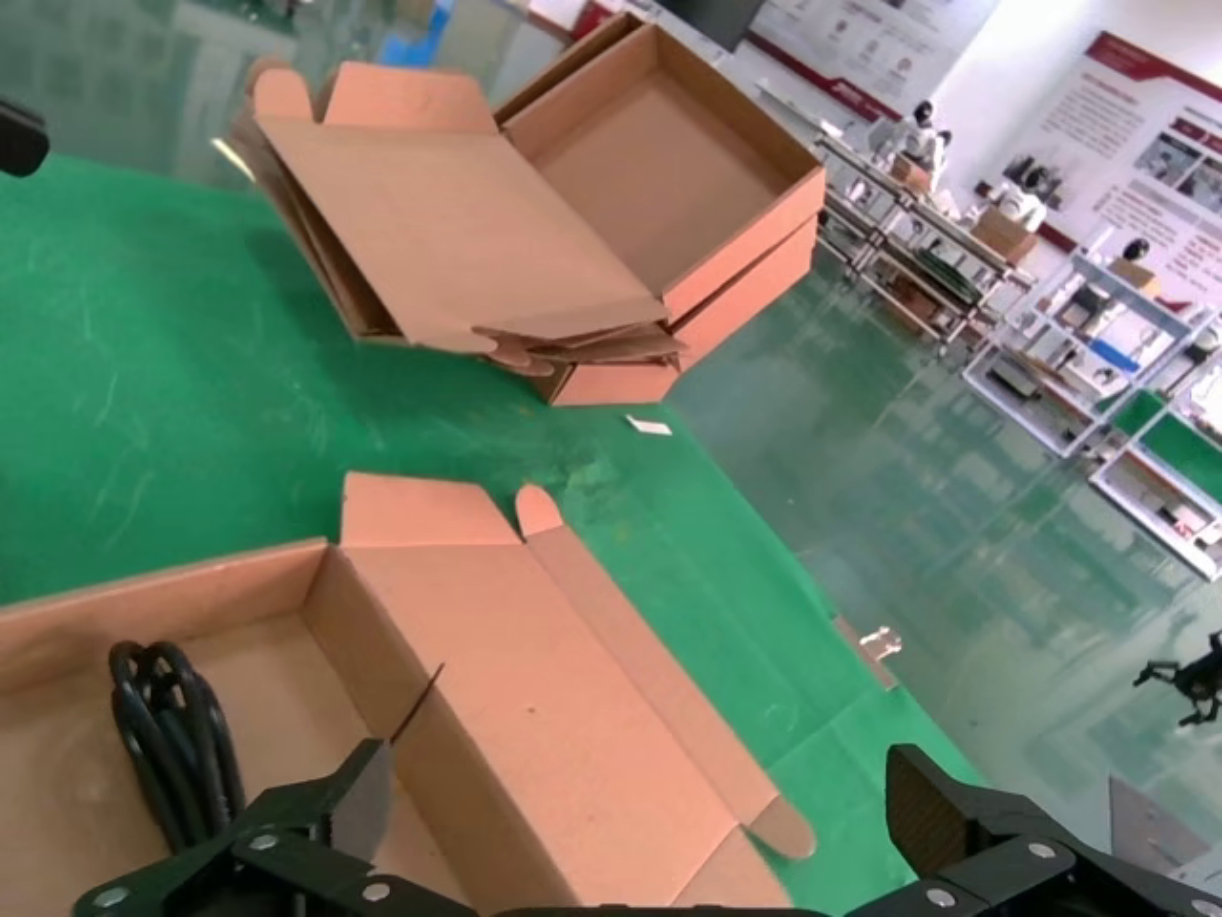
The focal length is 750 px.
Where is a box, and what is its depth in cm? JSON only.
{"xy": [562, 224], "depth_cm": 61.7}
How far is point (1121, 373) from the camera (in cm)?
470.3
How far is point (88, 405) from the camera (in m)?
0.429
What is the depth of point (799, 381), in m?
3.500
